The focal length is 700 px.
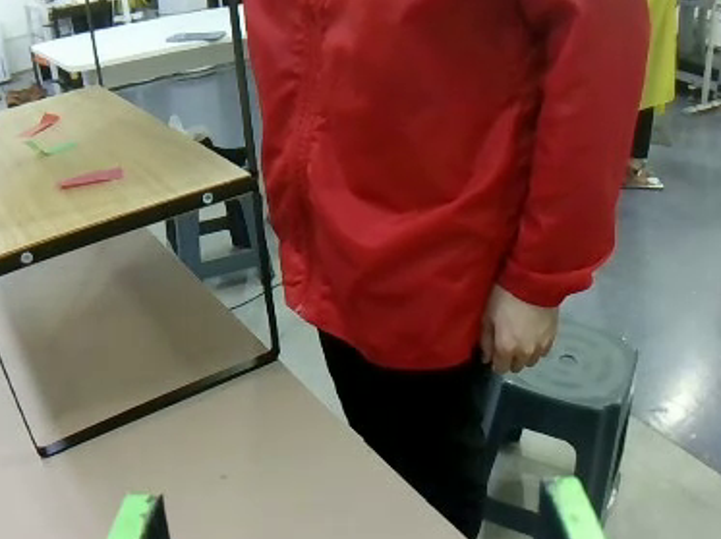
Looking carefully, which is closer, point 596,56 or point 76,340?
point 596,56

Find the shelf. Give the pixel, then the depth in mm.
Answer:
(72, 180), 496 mm

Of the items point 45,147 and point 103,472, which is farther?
point 45,147

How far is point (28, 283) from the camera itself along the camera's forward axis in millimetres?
693

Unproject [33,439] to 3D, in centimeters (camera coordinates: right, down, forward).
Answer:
(-24.6, 12.7, 47.4)

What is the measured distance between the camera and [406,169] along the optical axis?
578 millimetres

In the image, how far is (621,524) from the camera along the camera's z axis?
1422mm

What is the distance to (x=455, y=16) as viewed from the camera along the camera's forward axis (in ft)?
1.686

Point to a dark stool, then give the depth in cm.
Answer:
[557, 383], 122.3 cm

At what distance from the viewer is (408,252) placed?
1.979ft

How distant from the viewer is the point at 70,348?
0.585 m

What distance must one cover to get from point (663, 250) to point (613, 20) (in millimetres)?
2275

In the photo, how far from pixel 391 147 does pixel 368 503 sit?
29.0cm

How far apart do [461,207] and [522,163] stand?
6.4 centimetres

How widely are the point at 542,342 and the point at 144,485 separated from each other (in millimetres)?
357

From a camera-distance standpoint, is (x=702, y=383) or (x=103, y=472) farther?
(x=702, y=383)

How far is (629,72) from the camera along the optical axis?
1.604 feet

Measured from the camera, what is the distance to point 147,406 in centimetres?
50.9

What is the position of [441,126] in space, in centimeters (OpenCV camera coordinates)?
(6.6, -11.7, 55.7)
